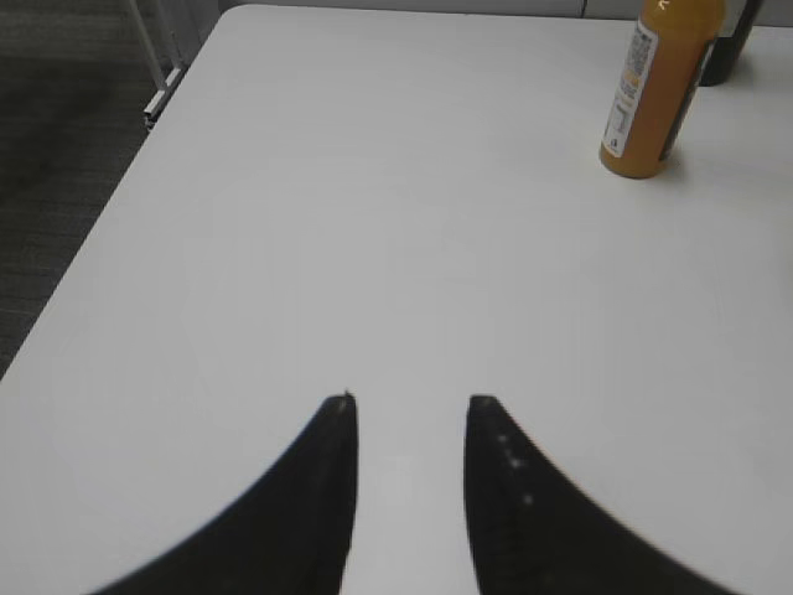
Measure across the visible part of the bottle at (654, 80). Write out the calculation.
Physical size ~ 5.1 cm
Endpoints: (623, 69), (692, 95)
Size in pixels = sqrt((692 - 623)**2 + (95 - 69)**2) = 74 px
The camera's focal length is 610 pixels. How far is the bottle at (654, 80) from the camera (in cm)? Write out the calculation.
Depth = focal length * physical size / size in pixels = 610 * 5.1 / 74 = 42.0 cm
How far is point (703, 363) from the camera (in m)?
0.384
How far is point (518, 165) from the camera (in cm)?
51.2
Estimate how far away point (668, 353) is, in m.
0.390
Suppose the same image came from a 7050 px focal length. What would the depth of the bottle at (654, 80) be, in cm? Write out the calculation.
Depth = focal length * physical size / size in pixels = 7050 * 5.1 / 74 = 485.9 cm
